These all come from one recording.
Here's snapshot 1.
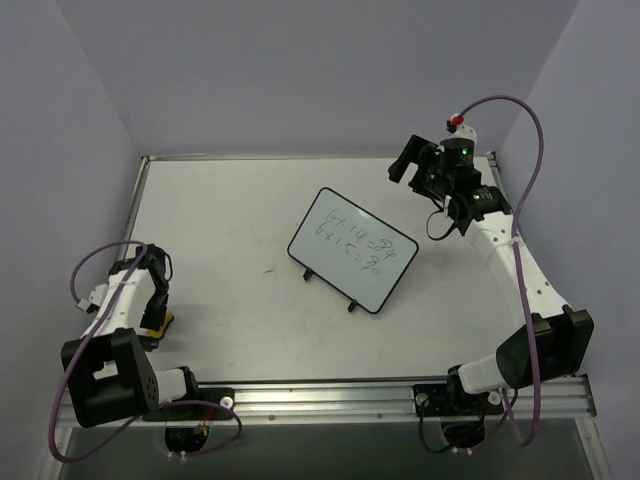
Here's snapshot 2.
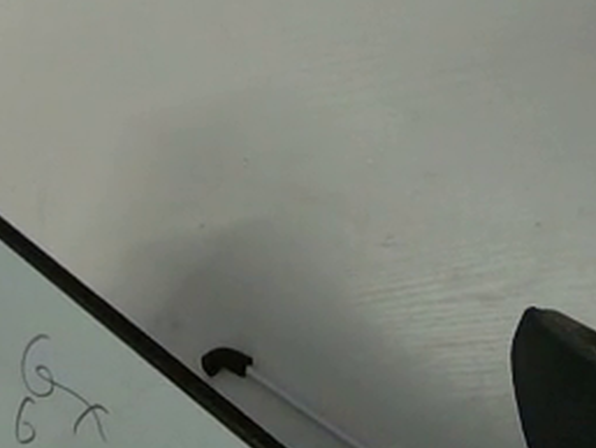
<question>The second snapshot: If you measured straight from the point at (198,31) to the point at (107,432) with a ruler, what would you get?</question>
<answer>The point at (198,31) and the point at (107,432) sit about 23.1 cm from each other.</answer>
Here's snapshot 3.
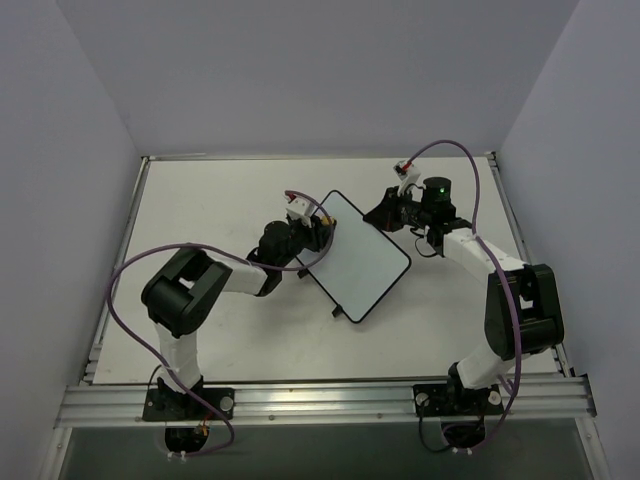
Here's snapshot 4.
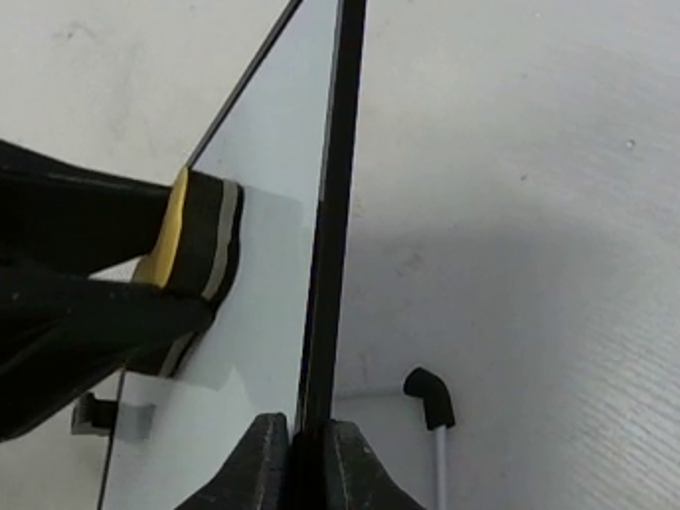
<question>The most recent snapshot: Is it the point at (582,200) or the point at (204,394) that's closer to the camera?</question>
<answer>Of the point at (582,200) and the point at (204,394), the lower depth value goes to the point at (204,394).</answer>
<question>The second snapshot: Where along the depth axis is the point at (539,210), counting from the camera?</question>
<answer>Seen from the camera, the point at (539,210) lies at a depth of 40.2 cm.</answer>
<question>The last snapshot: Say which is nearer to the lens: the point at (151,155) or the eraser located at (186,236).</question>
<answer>Looking at the point at (151,155) and the eraser located at (186,236), the camera sits closer to the eraser located at (186,236).</answer>
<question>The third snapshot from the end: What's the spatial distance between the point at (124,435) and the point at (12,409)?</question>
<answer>The vector from the point at (124,435) to the point at (12,409) has a length of 8.1 cm.</answer>
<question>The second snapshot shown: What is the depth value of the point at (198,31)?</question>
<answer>Along the camera's viewing axis, the point at (198,31) is 48.1 cm out.</answer>
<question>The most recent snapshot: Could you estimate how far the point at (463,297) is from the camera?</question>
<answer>The distance between the lens and the point at (463,297) is 29.8 cm.</answer>
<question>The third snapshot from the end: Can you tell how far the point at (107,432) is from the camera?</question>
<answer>Seen from the camera, the point at (107,432) lies at a depth of 33.8 cm.</answer>
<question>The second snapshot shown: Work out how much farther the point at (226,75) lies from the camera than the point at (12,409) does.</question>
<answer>Taking the point at (12,409) as the reference, the point at (226,75) is farther away by 8.5 cm.</answer>
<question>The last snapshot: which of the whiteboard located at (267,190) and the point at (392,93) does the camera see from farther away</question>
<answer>Of the whiteboard located at (267,190) and the point at (392,93), the more distant from the viewpoint is the point at (392,93).</answer>
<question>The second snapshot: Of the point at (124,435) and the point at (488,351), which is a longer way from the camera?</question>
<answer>Of the point at (124,435) and the point at (488,351), the more remote from the camera is the point at (488,351).</answer>
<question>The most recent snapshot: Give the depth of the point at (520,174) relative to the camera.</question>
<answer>The point at (520,174) lies at roughly 30.5 cm from the camera.</answer>
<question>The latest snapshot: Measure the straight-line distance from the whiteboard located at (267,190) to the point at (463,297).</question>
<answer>A straight line from the whiteboard located at (267,190) to the point at (463,297) would be 12.4 cm long.</answer>
